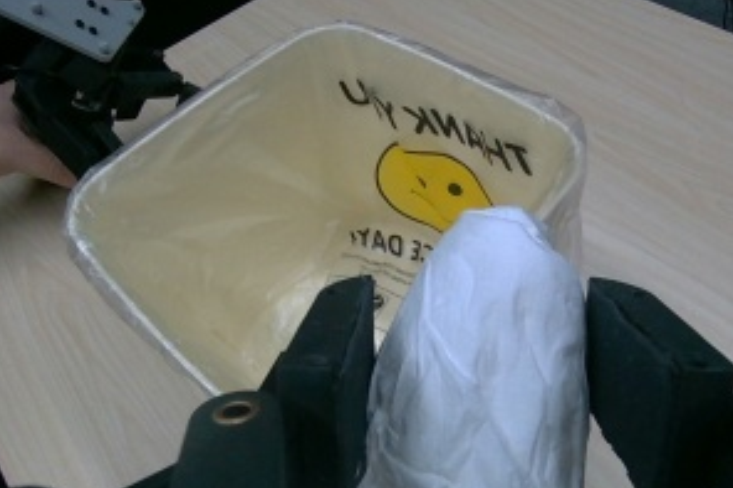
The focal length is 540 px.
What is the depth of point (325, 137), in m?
0.297
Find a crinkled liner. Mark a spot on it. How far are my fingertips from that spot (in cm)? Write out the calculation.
Where the fingertips would meet: at (475, 313), depth: about 11.2 cm
Crinkled liner: at (231, 144), depth: about 25.6 cm
Ahead = object depth - fingertip depth = 25.6 - 11.2 = 14.4 cm
Right of the fingertips: about -10.4 cm
Down from the fingertips: about -7.2 cm
Straight-line distance = sqrt(ahead^2 + right^2 + down^2) = sqrt(14.4^2 + (-10.4)^2 + (-7.2)^2) = 19.2 cm
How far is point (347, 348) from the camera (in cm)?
7.7
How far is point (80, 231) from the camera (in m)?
0.199
